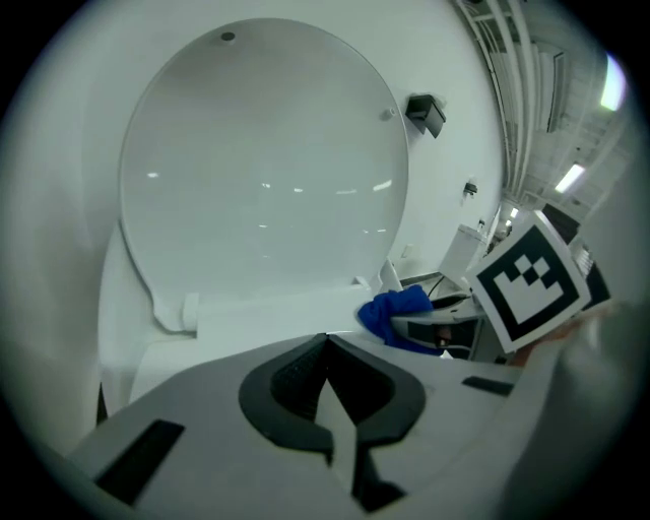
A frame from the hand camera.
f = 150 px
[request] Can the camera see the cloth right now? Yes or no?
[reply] Yes.
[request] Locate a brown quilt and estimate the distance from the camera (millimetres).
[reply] The camera can't see the brown quilt from here.
